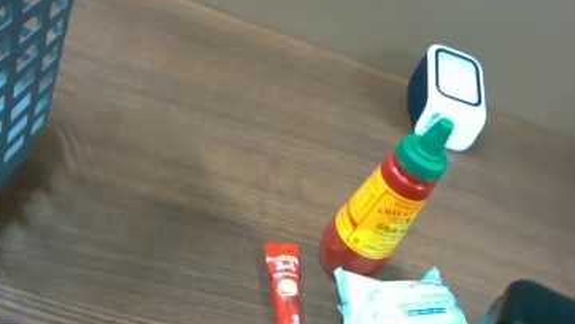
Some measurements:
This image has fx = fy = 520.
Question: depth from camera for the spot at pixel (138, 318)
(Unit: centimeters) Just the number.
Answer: 38.7

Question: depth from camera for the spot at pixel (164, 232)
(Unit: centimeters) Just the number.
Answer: 44.9

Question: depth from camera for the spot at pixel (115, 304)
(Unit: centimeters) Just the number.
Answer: 38.7

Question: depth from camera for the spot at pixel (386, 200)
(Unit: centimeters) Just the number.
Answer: 41.8

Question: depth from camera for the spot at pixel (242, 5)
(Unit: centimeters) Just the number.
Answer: 75.2

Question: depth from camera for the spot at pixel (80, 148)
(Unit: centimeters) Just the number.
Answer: 48.2

